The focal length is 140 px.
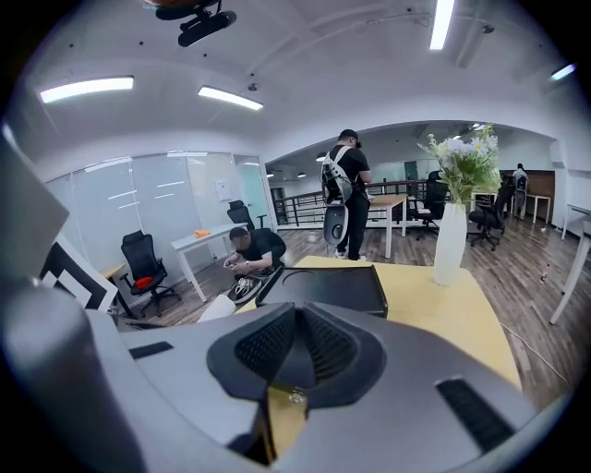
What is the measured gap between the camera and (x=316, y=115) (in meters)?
2.534

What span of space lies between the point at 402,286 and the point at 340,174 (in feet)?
3.599

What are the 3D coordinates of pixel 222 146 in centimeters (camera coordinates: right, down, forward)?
(-174.7, -200.1, 259.1)

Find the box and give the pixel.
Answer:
(322, 285)

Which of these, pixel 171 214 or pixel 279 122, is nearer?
pixel 171 214

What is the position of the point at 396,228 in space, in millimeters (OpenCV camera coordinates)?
(1927, -140, 2476)

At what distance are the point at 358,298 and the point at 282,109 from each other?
4.251 metres

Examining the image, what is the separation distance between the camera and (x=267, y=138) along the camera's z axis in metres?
3.376

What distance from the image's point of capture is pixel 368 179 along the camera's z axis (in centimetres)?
114.2

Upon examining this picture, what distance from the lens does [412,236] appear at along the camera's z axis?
2.028 m

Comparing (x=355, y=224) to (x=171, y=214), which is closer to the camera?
(x=355, y=224)

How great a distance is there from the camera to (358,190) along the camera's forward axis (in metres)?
1.213

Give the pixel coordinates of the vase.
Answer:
(449, 244)

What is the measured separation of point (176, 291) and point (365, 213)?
2.794 meters

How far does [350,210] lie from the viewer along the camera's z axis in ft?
4.341

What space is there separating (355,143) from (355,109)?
189.6cm

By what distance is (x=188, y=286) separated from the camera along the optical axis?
1.781 metres

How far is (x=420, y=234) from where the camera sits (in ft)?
6.618

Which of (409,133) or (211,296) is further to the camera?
(409,133)
